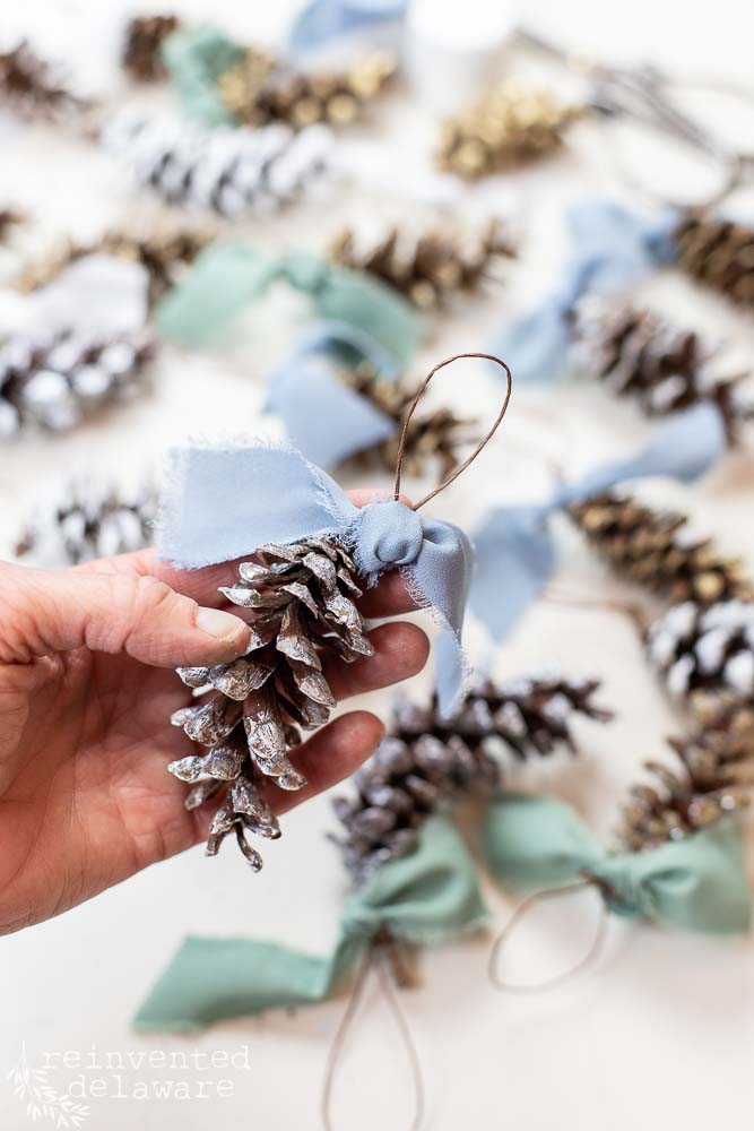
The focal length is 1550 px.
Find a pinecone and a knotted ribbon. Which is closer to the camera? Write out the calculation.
Pinecone: at (270, 683), depth ~ 38.0 cm
Knotted ribbon: at (306, 980), depth ~ 43.5 cm
Compare the depths: 38.0 < 43.5
Closer to the camera: pinecone
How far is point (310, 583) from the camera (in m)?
0.37
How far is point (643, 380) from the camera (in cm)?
57.1
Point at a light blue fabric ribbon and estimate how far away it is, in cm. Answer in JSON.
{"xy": [314, 509], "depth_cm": 38.5}
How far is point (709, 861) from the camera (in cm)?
44.2
